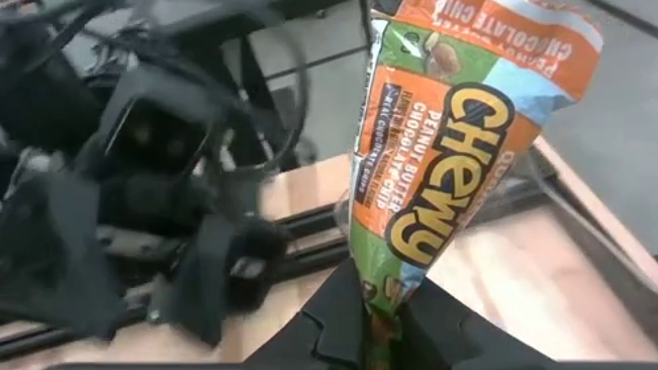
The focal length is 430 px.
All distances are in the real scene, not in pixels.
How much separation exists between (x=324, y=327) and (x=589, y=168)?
1686 mm

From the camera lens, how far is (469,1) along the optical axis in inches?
2.91

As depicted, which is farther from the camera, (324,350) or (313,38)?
(313,38)

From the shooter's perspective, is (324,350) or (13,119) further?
(13,119)

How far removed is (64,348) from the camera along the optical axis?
1.505 ft

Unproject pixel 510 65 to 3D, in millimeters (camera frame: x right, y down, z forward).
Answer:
(31, -20, 73)

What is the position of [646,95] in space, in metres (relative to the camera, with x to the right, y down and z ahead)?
(1.254, -0.351, 1.679)

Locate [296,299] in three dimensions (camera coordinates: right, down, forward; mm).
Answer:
(-33, 116, 428)

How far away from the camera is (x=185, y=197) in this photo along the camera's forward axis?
0.780ft

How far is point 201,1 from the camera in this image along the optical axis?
0.76 meters

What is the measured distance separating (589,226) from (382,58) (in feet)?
1.22

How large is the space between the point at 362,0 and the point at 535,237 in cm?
54.1

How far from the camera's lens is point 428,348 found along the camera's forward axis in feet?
0.21

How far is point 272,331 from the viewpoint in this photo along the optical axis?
408 mm

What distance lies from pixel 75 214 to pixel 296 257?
0.28m

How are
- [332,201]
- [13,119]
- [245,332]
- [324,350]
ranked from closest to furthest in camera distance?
[324,350] → [13,119] → [245,332] → [332,201]

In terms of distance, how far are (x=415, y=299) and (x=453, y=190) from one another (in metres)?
0.02

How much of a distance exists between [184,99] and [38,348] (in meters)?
0.41

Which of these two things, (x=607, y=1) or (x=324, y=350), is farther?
(x=607, y=1)

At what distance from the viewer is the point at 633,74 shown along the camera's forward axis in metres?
1.79

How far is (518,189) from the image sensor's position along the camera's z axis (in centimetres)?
42.7

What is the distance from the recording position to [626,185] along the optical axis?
4.562 ft

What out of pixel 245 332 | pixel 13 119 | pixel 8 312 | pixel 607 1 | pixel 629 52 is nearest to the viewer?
pixel 8 312
